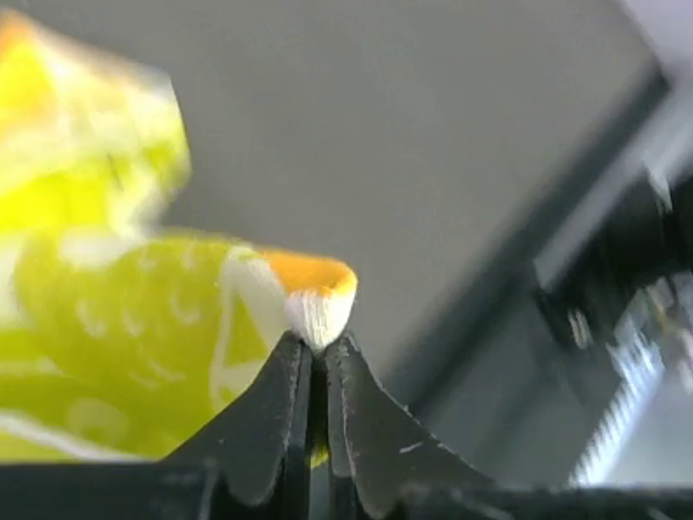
Question: So how far is the surface at (472,360) from the surface at (662,447) in cm?
Answer: 21.5 cm.

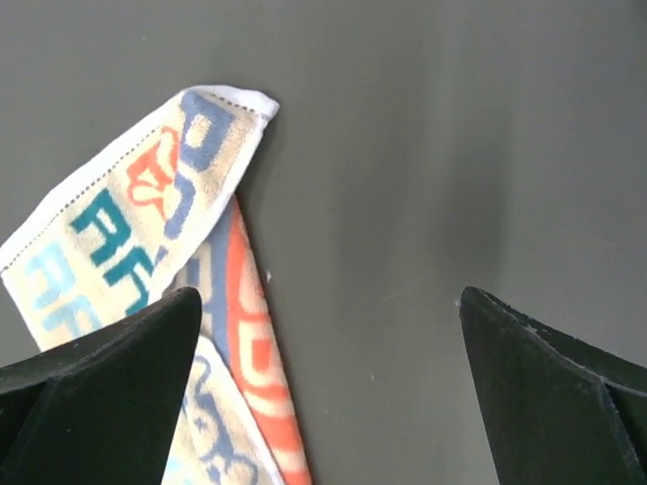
Question: So how far is the surface at (579,36) from the surface at (193,347) in cm?
Answer: 19.8 cm.

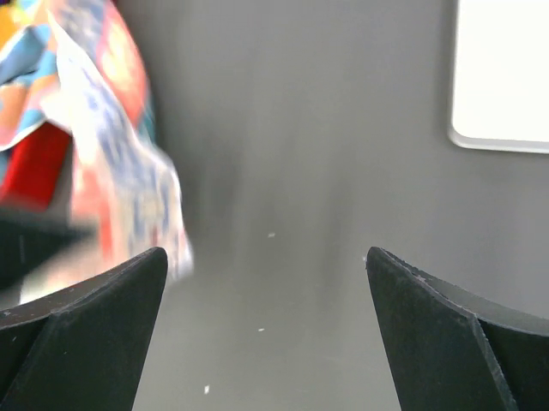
Question: So how far is the surface at (412,292) from the surface at (399,149) in cm?
Answer: 31.3 cm.

